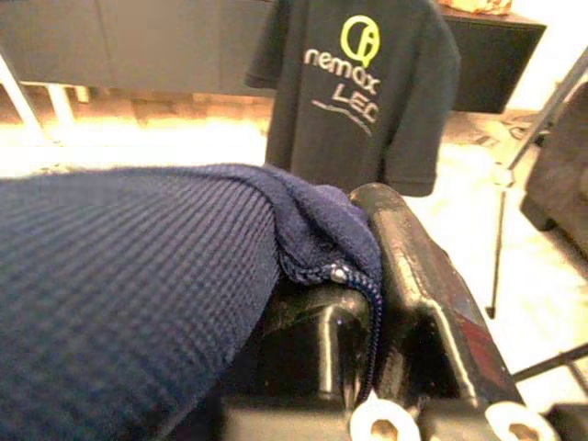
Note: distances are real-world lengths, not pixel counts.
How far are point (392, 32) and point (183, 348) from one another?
24.19 inches

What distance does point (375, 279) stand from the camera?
0.061 m

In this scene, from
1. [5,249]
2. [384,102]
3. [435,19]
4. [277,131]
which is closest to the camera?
[5,249]

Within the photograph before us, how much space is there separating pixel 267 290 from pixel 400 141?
0.603 meters

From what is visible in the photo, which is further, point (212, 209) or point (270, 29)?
point (270, 29)

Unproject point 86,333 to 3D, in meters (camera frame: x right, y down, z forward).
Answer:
(-0.028, 0.017, 0.051)

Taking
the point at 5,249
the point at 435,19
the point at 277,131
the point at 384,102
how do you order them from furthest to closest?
the point at 277,131, the point at 384,102, the point at 435,19, the point at 5,249

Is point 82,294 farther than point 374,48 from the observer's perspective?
No

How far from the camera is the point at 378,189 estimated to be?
0.286 ft

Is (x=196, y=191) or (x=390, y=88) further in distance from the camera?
(x=390, y=88)

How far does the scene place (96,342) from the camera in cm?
5.1

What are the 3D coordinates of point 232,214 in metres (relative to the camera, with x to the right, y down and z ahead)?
(-0.010, 0.000, 0.060)

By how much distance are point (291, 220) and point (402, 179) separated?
1.982ft

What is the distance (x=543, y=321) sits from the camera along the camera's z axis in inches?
39.00

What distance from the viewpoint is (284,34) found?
0.704 meters

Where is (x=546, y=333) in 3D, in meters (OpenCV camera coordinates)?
(0.678, 0.314, 0.962)

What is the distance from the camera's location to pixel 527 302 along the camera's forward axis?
103.5cm

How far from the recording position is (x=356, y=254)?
0.198 feet

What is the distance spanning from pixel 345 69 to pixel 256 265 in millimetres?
653

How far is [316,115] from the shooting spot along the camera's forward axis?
727 mm

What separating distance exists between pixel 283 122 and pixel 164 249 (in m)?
0.767

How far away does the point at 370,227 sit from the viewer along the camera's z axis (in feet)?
0.237
